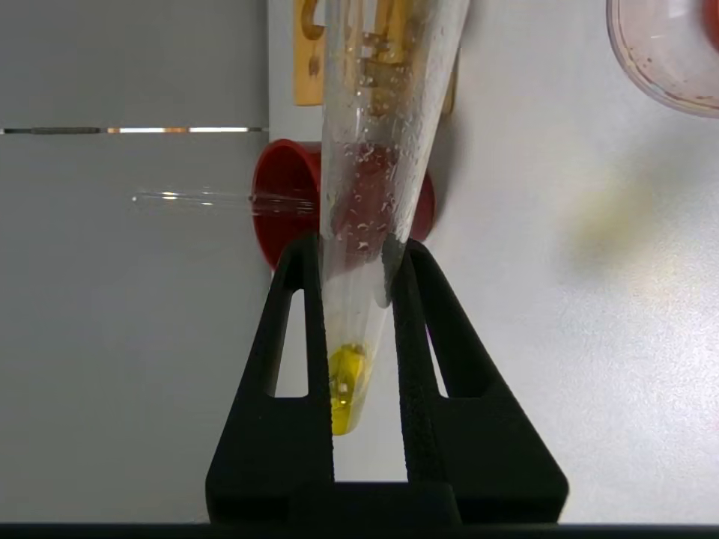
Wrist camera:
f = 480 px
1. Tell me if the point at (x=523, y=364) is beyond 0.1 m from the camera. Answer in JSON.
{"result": true}
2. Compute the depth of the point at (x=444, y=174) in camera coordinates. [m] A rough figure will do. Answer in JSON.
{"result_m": 0.30}
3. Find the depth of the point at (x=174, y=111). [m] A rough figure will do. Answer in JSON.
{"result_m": 0.40}
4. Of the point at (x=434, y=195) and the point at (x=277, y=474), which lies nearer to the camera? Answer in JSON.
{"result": "point at (x=277, y=474)"}
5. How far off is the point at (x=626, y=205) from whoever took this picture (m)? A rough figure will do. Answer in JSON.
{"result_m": 0.23}
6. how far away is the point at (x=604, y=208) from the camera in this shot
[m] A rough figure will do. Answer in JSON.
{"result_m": 0.23}
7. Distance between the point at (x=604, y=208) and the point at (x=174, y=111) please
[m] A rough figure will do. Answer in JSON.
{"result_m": 0.33}
